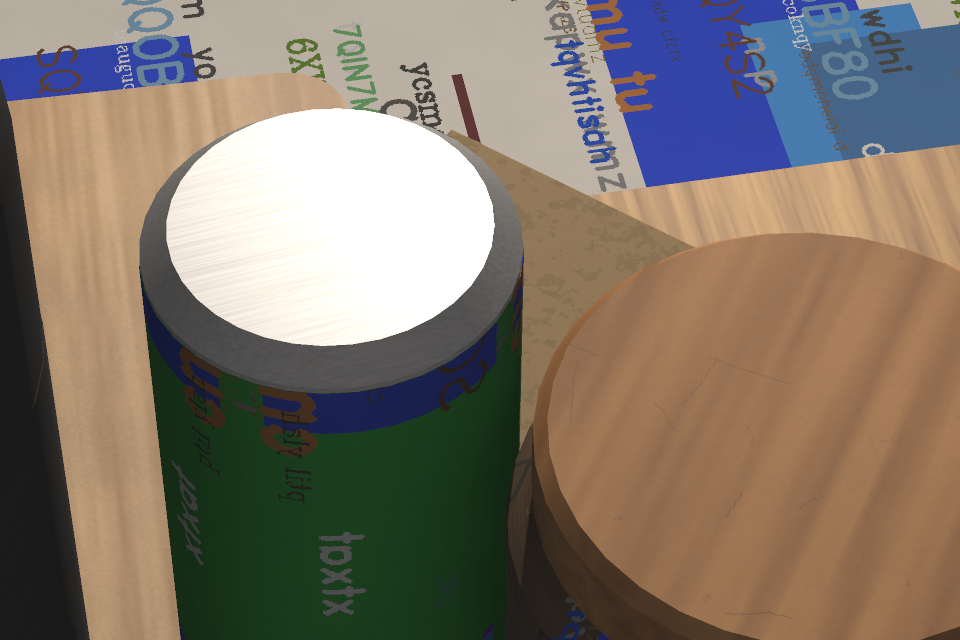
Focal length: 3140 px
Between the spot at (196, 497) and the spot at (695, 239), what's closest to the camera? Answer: The spot at (196, 497)
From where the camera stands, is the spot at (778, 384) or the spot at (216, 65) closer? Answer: The spot at (778, 384)
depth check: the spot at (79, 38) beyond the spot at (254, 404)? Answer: Yes
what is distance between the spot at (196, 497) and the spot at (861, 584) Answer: 10 centimeters
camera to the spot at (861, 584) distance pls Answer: 42 centimeters
